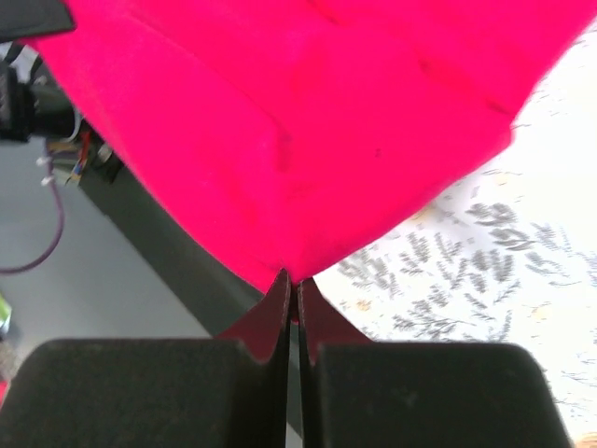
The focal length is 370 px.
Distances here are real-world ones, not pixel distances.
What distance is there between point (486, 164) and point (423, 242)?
2.82 inches

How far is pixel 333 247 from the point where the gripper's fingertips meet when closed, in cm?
2.2

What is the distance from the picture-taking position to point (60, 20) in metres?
0.19

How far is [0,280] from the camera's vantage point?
2.033 ft

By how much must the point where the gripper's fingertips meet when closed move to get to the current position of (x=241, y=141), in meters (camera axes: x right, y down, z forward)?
(-0.025, -0.059, 0.021)

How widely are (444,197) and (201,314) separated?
0.927 feet

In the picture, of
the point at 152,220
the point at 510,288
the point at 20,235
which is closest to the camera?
the point at 510,288

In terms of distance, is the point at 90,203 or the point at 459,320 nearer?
the point at 459,320

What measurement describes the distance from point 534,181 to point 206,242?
0.22 meters

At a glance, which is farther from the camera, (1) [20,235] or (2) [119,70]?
(1) [20,235]

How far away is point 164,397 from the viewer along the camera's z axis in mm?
31

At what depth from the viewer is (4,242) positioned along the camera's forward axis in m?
0.60

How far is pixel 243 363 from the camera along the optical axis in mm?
38

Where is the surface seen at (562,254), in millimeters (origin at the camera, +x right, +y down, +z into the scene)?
(178, 18, 245)

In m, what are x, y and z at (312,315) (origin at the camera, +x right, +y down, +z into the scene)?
(0.004, 0.022, 0.094)

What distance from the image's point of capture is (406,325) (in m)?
0.30

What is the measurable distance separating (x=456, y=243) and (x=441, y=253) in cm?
1.4

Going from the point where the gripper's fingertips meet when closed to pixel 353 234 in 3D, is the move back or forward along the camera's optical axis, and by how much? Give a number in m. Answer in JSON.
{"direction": "forward", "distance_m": 0.021}

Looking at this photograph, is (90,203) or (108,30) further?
(90,203)

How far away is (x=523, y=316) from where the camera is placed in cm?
26.1

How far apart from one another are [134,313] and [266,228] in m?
0.38

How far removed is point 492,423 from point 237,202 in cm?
14.1

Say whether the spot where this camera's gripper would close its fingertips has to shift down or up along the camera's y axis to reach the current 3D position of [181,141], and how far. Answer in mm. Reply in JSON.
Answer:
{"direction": "up", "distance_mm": 60}

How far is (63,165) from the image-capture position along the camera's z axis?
0.49 metres

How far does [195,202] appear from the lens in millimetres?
170

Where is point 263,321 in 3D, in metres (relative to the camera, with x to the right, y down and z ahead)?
(-0.009, 0.023, 0.090)

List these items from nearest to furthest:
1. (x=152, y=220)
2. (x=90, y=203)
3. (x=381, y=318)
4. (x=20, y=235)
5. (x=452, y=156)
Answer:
(x=452, y=156) < (x=381, y=318) < (x=152, y=220) < (x=90, y=203) < (x=20, y=235)
